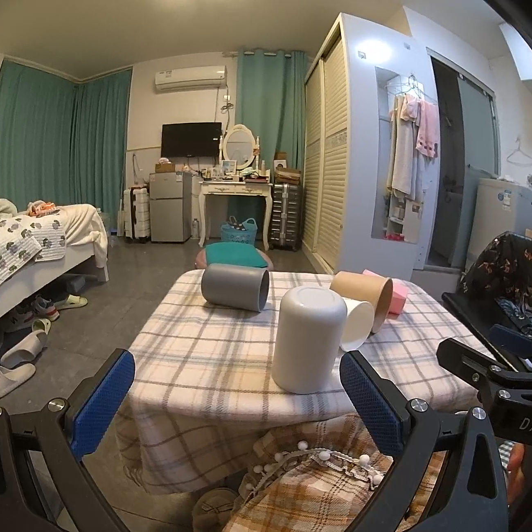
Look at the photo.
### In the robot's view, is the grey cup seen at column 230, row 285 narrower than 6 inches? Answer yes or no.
Yes.

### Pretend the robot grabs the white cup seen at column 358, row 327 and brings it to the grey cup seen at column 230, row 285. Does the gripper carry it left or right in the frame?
Left.

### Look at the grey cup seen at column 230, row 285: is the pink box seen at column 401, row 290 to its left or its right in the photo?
Right.

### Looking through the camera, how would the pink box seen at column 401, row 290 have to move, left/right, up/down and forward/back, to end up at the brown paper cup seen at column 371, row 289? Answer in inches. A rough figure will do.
Left 4 inches, up 0 inches and back 2 inches.

